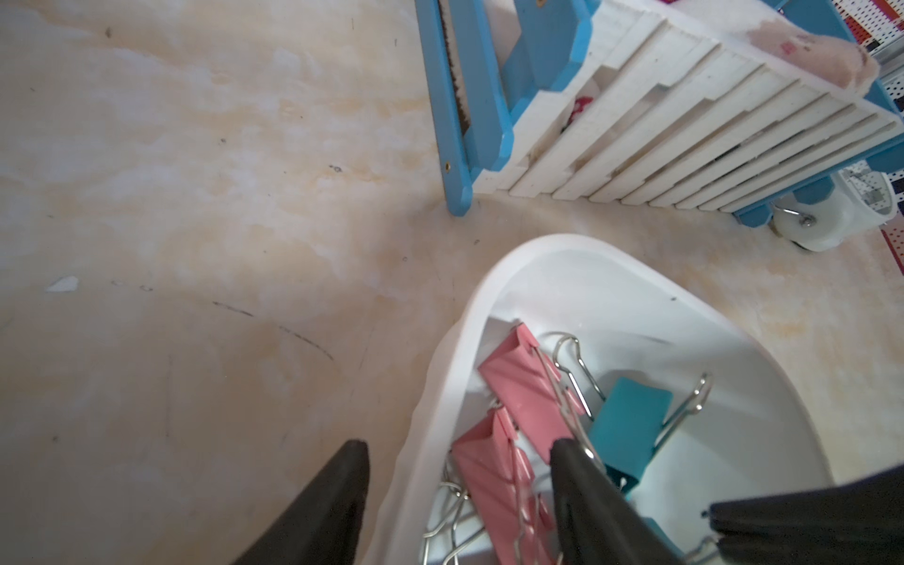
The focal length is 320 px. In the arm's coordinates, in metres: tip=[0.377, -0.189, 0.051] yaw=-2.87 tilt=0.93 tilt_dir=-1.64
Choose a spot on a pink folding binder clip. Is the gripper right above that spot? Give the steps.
Pink folding binder clip: pixel (491, 462)
Spot straight below the gripper: (415, 448)
Error right in the picture ≈ 0.026 m
Error up in the picture ≈ -0.004 m
Picture right, in the arm's axes = (cos(yaw), sin(yaw)) = (cos(-2.87), sin(-2.87)) = (-0.963, -0.268)
Picture up, in the arm's axes = (-sin(yaw), cos(yaw)) = (0.268, -0.963)
Move = error right * picture right + error up * picture up = 0.026 * (-0.963, -0.268) + (-0.004) * (0.268, -0.963) = (-0.026, -0.003) m
Goal = tip + move = (0.377, -0.189) + (-0.026, -0.003) = (0.351, -0.192) m
Distance to move = sqrt((-0.026)^2 + (-0.003)^2) = 0.026 m
Lined up (within 0.02 m)? 0.026 >= 0.02, so no
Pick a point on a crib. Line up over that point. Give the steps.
Crib: pixel (707, 126)
Spot straight below the gripper: (415, 448)
Error right in the picture ≈ 0.124 m
Error up in the picture ≈ 0.138 m
Picture right, in the arm's axes = (cos(yaw), sin(yaw)) = (cos(-2.87), sin(-2.87)) = (-0.963, -0.268)
Picture up, in the arm's axes = (-sin(yaw), cos(yaw)) = (0.268, -0.963)
Move = error right * picture right + error up * picture up = 0.124 * (-0.963, -0.268) + 0.138 * (0.268, -0.963) = (-0.082, -0.166) m
Goal = tip + move = (0.377, -0.189) + (-0.082, -0.166) = (0.295, -0.355) m
Distance to move = sqrt((-0.082)^2 + (-0.166)^2) = 0.185 m
Lined up already (within 0.02 m)? 0.185 >= 0.02, so no
